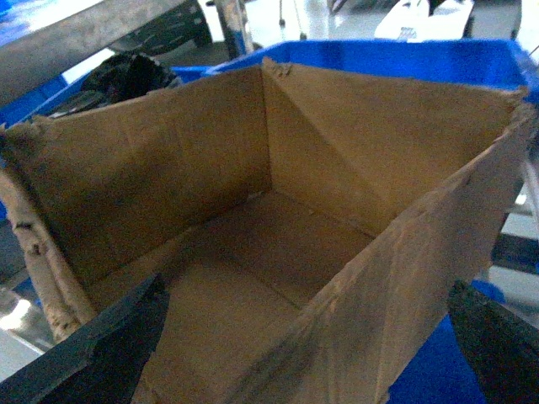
How far am I from the box at column 309, row 210, measured at the fingertips?
[A] 4.3 inches
[B] 8.1 inches
[C] 2.3 inches
[D] 15.1 inches
-> [D]
